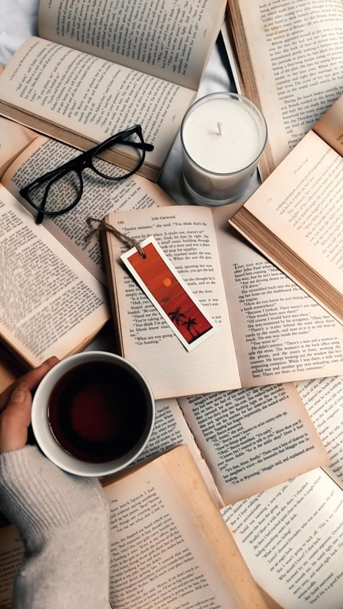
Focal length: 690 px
1. From this photo, how wide is the painted sunset bookmark at 169,294, in centimeters? A rough figure will do. Tell me briefly.
3 centimeters
2. More than 20 centimeters wide: is that true of the white candle? Answer yes or no.
No
3. open gripper how much for the white coffee cup, in centimeters? A rough figure will do. Tell me briefly.
Probably around 10 centimeters.
4. How wide is the book page at 151,326, for grasping purposes, in centimeters? A rough figure will do. Tell me briefly.
About 10 centimeters, judging by the image.
5. Length of the straight line joining the painted sunset bookmark at 169,294 and the white coffee cup at 49,436, in centimeters? A rough figure will do. Tell me briefly.
The distance is about 17 centimeters.
6. How long does the book page at 151,326 measure from end to end, in centimeters? A rough figure will do. Tell me briefly.
Maybe 17 centimeters.
